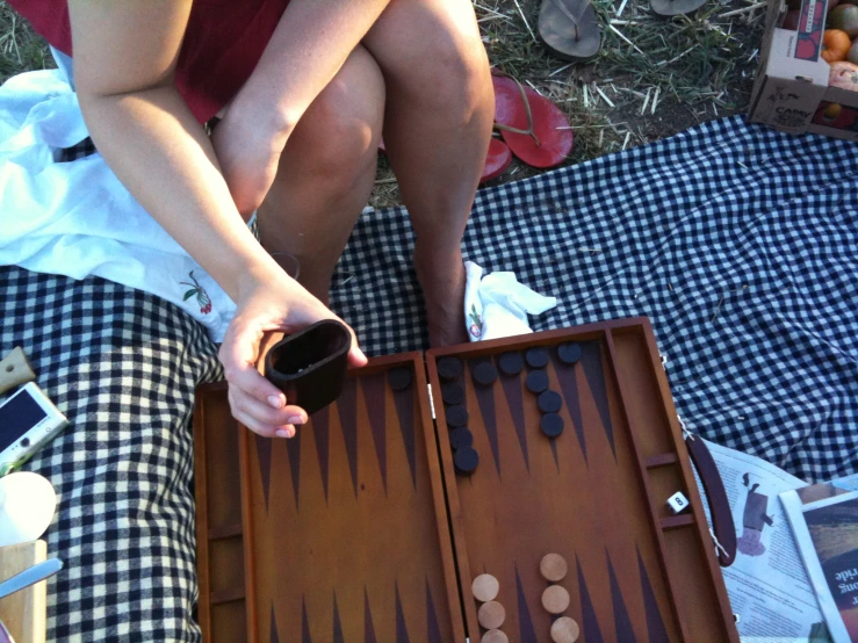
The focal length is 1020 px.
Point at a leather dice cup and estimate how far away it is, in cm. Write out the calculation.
Position in the image: (310, 365)
Edge pixels: (286, 401), (340, 324)
Size in the image = sqrt((340 - 286)^2 + (401 - 324)^2) = 94 px
True size: about 7.8 cm
Depth = focal length * true size / size in the image = 1020 * 7.8 / 94 = 84.6 cm
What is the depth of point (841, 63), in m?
1.355
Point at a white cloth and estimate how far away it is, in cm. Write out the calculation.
Position in the image: (499, 304)
Edge pixels: (464, 296), (552, 308)
Size in the image = sqrt((552 - 464)^2 + (308 - 296)^2) = 89 px
True size: about 10.6 cm
Depth = focal length * true size / size in the image = 1020 * 10.6 / 89 = 121.5 cm
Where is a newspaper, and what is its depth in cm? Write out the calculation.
Position in the image: (765, 556)
Edge pixels: (737, 452), (786, 642)
Size in the image = sqrt((786 - 737)^2 + (642 - 452)^2) = 196 px
True size: about 21.6 cm
Depth = focal length * true size / size in the image = 1020 * 21.6 / 196 = 112.4 cm
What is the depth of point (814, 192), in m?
1.348
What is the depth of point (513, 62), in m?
1.522
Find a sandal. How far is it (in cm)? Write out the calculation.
Position in the image: (531, 124)
Edge pixels: (492, 74), (561, 161)
Size in the image = sqrt((561 - 492)^2 + (161 - 74)^2) = 111 px
True size: about 15.7 cm
Depth = focal length * true size / size in the image = 1020 * 15.7 / 111 = 144.3 cm
